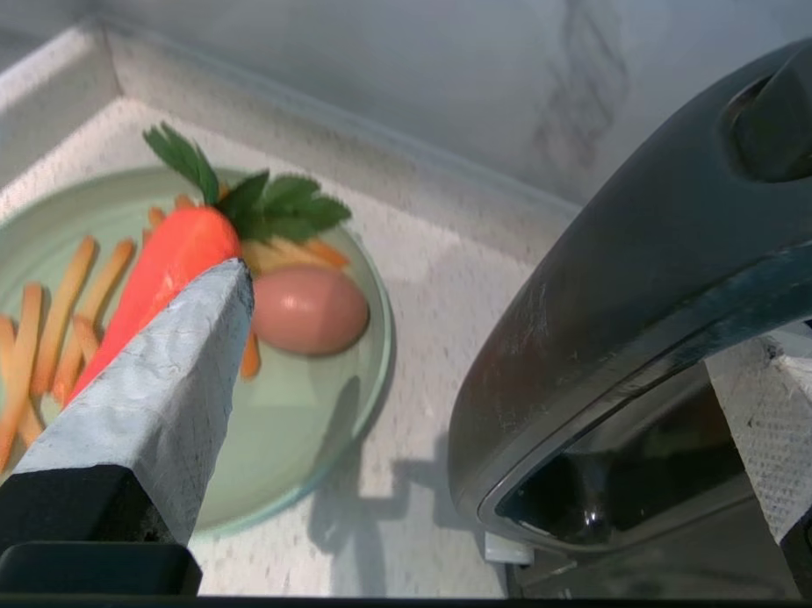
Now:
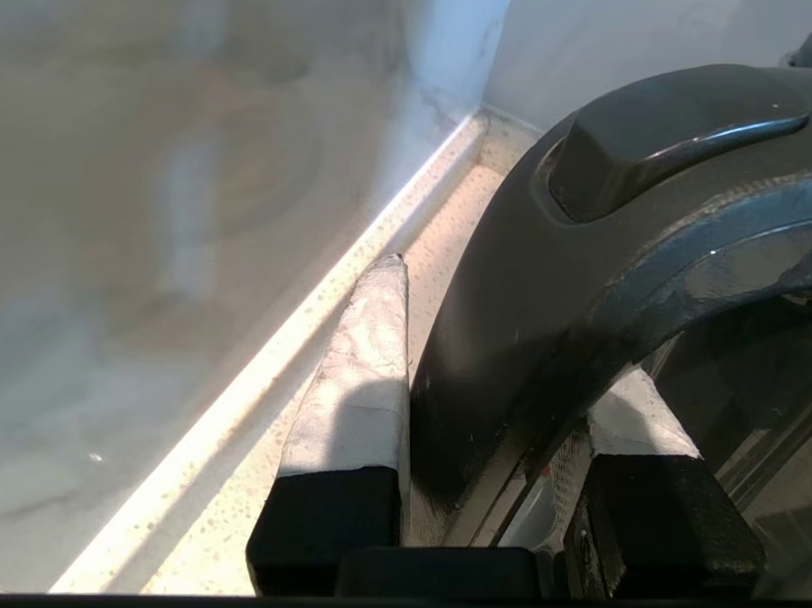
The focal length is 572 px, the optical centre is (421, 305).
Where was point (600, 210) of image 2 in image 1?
on the gripper
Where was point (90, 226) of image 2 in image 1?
out of view
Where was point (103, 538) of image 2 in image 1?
out of view
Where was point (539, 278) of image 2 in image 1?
on the gripper
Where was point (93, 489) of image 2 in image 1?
out of view
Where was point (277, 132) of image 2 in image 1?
out of view
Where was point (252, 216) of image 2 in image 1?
out of view
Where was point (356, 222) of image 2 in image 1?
out of view
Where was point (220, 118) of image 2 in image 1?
out of view
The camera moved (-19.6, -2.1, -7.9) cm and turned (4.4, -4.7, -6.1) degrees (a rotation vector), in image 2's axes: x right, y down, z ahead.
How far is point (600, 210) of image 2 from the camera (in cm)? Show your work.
Match in image 1: it moves with the camera, so can't triangulate
Depth ≈ 8.0 cm
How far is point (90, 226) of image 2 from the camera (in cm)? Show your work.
Match in image 1: out of view, so can't triangulate
Depth ≈ 15.3 cm
